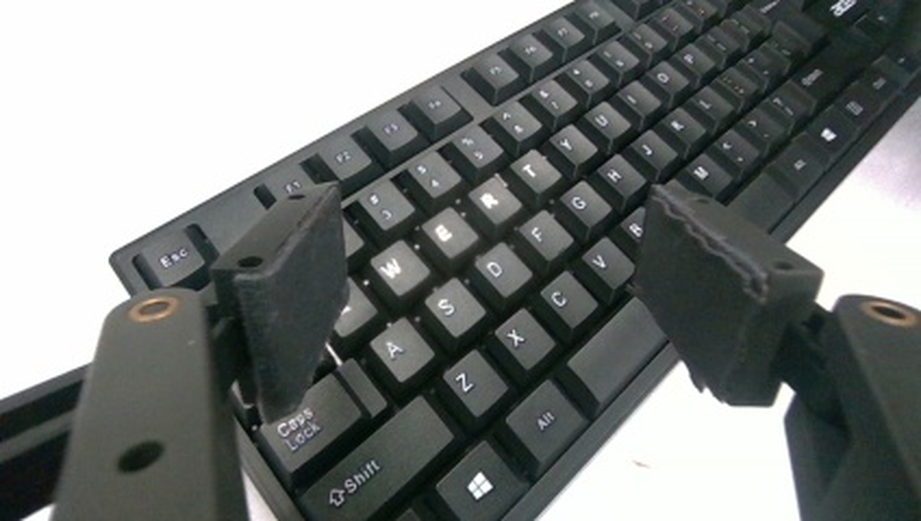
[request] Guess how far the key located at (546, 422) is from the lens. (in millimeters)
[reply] about 124 mm
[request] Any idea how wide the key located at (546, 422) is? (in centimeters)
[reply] about 2.0 cm
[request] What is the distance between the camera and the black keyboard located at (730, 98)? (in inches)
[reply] about 7.3 in
